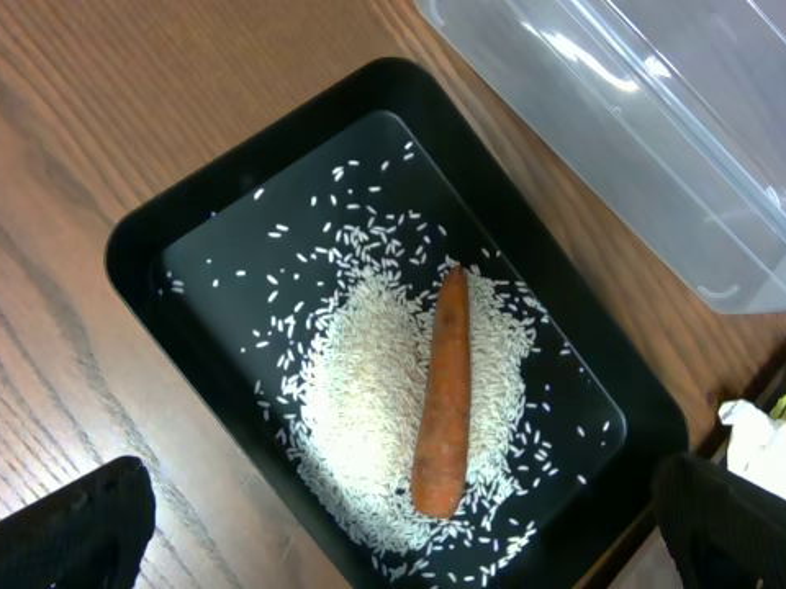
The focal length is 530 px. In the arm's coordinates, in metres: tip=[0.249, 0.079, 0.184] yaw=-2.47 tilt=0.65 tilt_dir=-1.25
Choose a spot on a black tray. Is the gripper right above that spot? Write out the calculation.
Black tray: pixel (387, 108)
Going straight down, the gripper lands at: (305, 410)
Offset right in the picture ≈ 0.040 m
Offset up in the picture ≈ 0.169 m
Picture right, in the arm's axes = (cos(yaw), sin(yaw)) = (cos(-2.47), sin(-2.47)) = (-0.783, -0.622)
Picture up, in the arm's axes = (-sin(yaw), cos(yaw)) = (0.622, -0.783)
Move = offset right × picture right + offset up × picture up = 0.040 × (-0.783, -0.622) + 0.169 × (0.622, -0.783) = (0.074, -0.157) m
Target = tip + move = (0.249, 0.079) + (0.074, -0.157) = (0.323, -0.078) m
Distance to move = √(0.074² + (-0.157)²) = 0.174 m
Lined up (within 0.02 m)? 0.174 ≥ 0.02, so no
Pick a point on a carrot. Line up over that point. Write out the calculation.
Carrot: pixel (441, 450)
Going straight down, the gripper lands at: (305, 410)
Offset right in the picture ≈ 0.065 m
Offset up in the picture ≈ -0.018 m
Picture right, in the arm's axes = (cos(yaw), sin(yaw)) = (cos(-2.47), sin(-2.47)) = (-0.783, -0.622)
Picture up, in the arm's axes = (-sin(yaw), cos(yaw)) = (0.622, -0.783)
Move = offset right × picture right + offset up × picture up = 0.065 × (-0.783, -0.622) + (-0.018) × (0.622, -0.783) = (-0.062, -0.026) m
Target = tip + move = (0.249, 0.079) + (-0.062, -0.026) = (0.187, 0.053) m
Distance to move = √((-0.062)² + (-0.026)²) = 0.067 m
Already lined up (within 0.02 m)? 0.067 ≥ 0.02, so no
